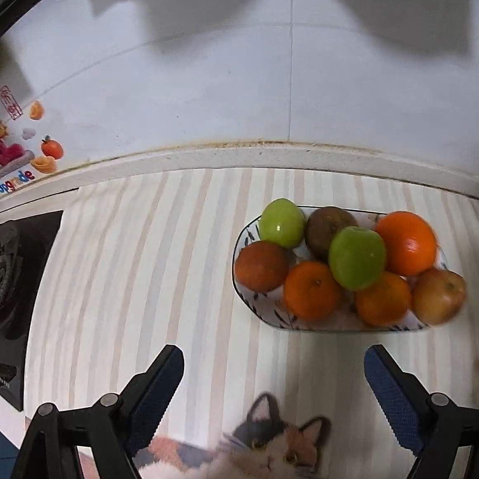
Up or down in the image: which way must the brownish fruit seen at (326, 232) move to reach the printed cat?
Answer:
down
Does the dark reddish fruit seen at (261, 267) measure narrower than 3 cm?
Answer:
no
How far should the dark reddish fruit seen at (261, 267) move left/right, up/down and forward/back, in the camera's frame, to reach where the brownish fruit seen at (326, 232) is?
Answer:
6.7 cm to the right; 3.7 cm up; 0.9 cm forward
